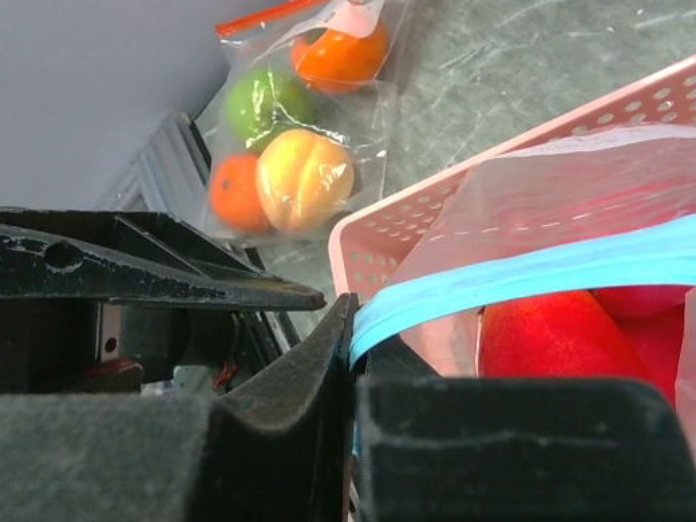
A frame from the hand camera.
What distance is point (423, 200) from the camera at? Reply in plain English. About 345 mm.
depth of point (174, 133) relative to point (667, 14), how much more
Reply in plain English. Looks like 319 mm.
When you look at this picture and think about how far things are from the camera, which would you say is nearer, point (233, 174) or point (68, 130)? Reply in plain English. point (233, 174)
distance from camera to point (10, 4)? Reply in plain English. Close to 482 mm.
